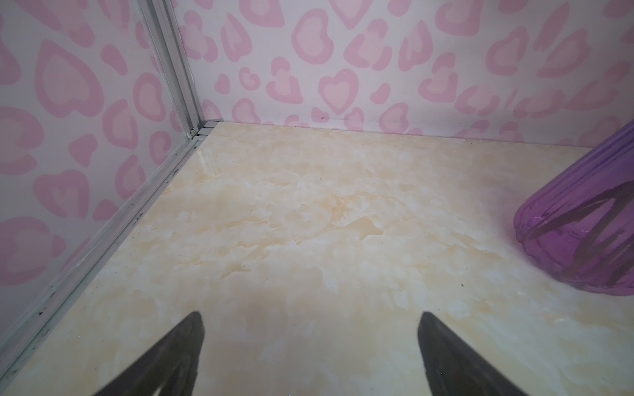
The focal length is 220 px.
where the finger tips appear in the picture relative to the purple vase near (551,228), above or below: below
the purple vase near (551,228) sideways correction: 23.3 centimetres to the right
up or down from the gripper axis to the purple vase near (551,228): down
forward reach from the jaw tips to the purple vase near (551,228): 11.1 centimetres
